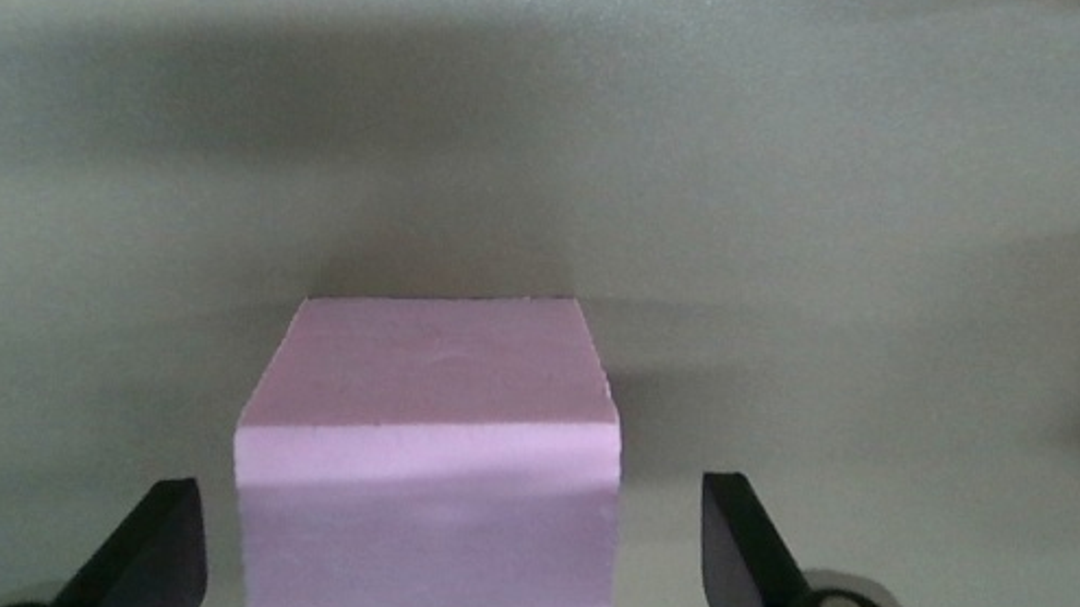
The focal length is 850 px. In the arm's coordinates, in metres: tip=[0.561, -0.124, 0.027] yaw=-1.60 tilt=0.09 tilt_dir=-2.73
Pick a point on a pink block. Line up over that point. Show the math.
Pink block: at (428, 444)
Going straight down, the gripper lands at: (453, 492)
Error right in the image: about -0.003 m
Error up in the image: about 0.028 m
Image right, in the arm's axes = (cos(yaw), sin(yaw)) = (cos(-1.60), sin(-1.60)) = (-0.029, -1.000)
Image up, in the arm's axes = (-sin(yaw), cos(yaw)) = (1.000, -0.029)
Move = error right * image right + error up * image up = -0.003 * (-0.029, -1.000) + 0.028 * (1.000, -0.029) = (0.028, 0.002) m
New position = tip + move = (0.561, -0.124) + (0.028, 0.002) = (0.589, -0.122) m
Distance to move = sqrt(0.028^2 + 0.002^2) = 0.028 m
Lined up before moving (within 0.02 m)? 0.028 >= 0.02, so no
